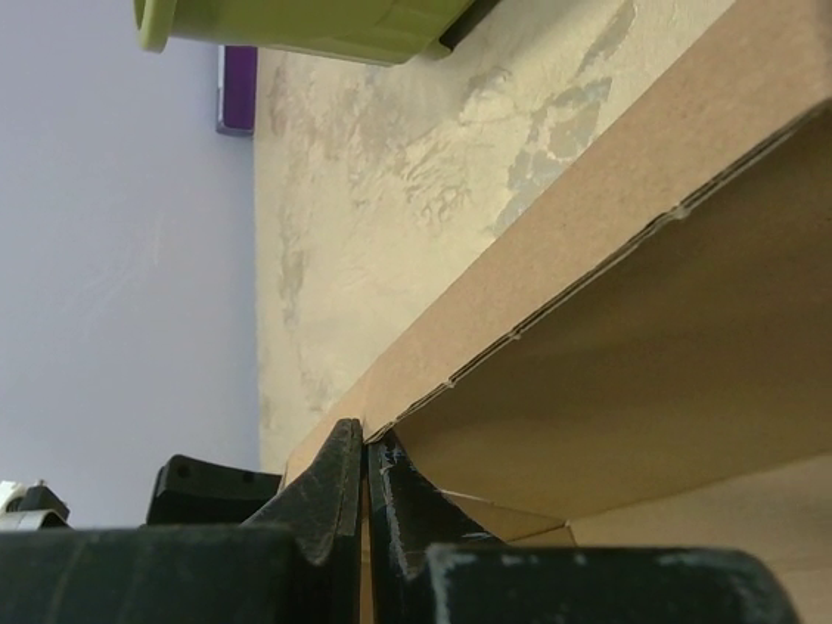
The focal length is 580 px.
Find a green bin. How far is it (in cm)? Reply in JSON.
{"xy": [362, 30], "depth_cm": 29.3}
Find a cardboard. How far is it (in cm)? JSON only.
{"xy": [617, 382], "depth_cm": 12.1}
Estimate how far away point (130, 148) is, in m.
0.711
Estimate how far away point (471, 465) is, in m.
0.165
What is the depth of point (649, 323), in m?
0.100
